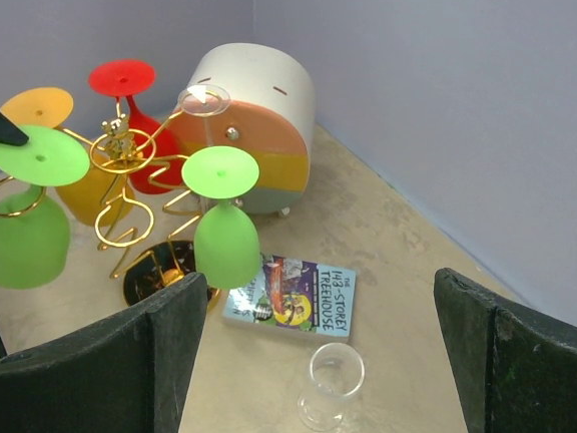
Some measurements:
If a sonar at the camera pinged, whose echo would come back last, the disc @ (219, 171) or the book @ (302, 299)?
The book.
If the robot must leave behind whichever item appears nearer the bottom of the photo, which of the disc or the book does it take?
The disc.
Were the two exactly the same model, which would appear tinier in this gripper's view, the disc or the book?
The book.
